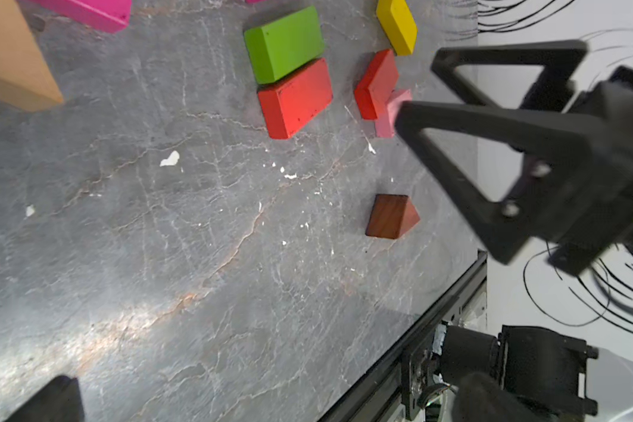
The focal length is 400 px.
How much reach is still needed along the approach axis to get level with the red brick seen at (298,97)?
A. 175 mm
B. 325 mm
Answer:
A. 175 mm
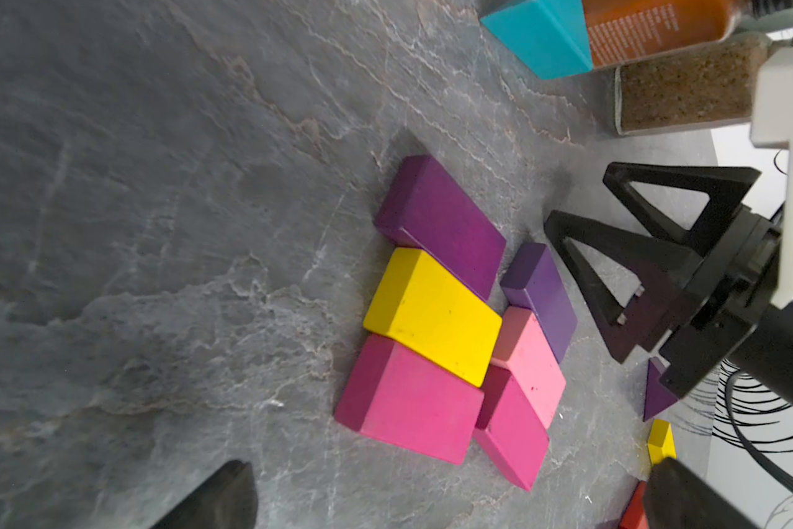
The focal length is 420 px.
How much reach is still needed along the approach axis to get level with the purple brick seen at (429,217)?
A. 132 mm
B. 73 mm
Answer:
B. 73 mm
